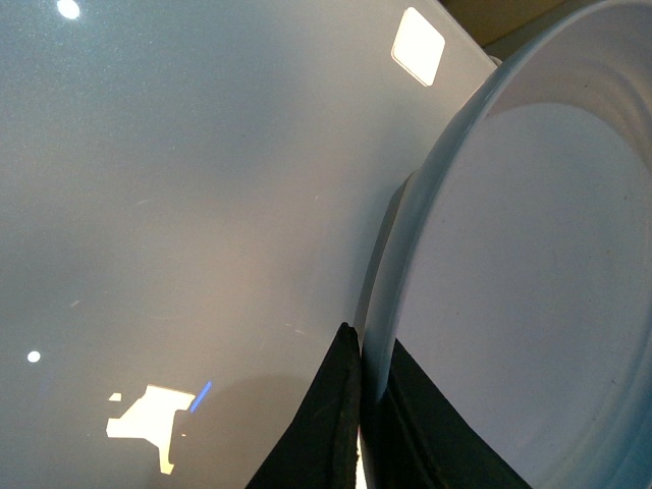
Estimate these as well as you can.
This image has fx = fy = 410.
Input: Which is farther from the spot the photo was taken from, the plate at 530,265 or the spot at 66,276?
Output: The spot at 66,276.
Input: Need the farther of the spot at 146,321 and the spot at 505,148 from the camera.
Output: The spot at 146,321.
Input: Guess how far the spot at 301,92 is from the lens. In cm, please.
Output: 42.7cm.
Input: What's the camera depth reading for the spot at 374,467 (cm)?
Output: 8.4cm.
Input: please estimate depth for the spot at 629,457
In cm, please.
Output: 17.4cm.
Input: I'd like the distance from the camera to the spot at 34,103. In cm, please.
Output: 30.2cm.
